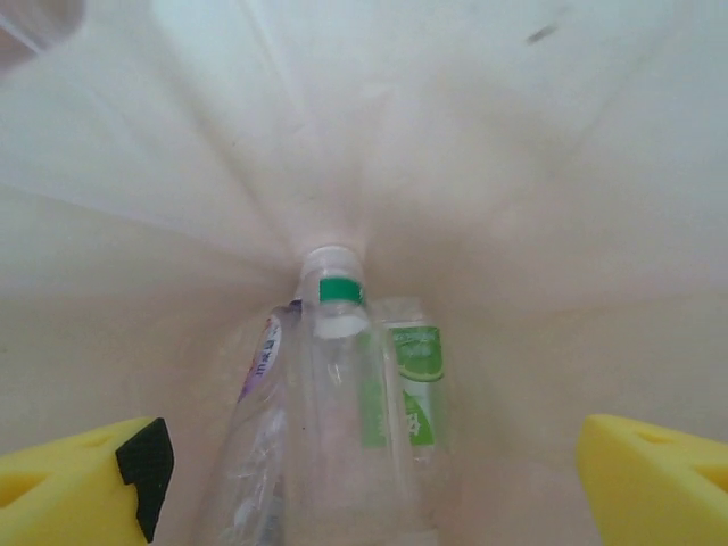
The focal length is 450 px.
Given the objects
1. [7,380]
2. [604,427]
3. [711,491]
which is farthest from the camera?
[7,380]

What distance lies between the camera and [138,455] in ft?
0.274

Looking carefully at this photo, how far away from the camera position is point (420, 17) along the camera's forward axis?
108 millimetres

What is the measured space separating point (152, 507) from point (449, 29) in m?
0.128

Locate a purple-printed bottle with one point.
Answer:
(263, 364)

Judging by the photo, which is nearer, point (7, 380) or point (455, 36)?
point (455, 36)

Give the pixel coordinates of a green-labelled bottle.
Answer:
(418,387)

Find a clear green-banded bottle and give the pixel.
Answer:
[336,387]

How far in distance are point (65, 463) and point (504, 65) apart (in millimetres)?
134

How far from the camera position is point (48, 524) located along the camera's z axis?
6.2 cm

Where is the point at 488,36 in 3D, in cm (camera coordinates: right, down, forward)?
(3.2, -6.1, 11.4)

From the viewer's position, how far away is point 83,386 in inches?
9.54

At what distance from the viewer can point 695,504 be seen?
61mm

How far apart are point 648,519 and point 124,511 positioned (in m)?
0.089

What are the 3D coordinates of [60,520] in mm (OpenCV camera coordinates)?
(-44, 36, 64)

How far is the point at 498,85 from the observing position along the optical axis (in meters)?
0.129

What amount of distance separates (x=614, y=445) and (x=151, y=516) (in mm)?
89

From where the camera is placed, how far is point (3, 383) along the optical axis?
0.679 ft

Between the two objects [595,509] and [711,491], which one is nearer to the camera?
[711,491]

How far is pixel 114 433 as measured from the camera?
82mm
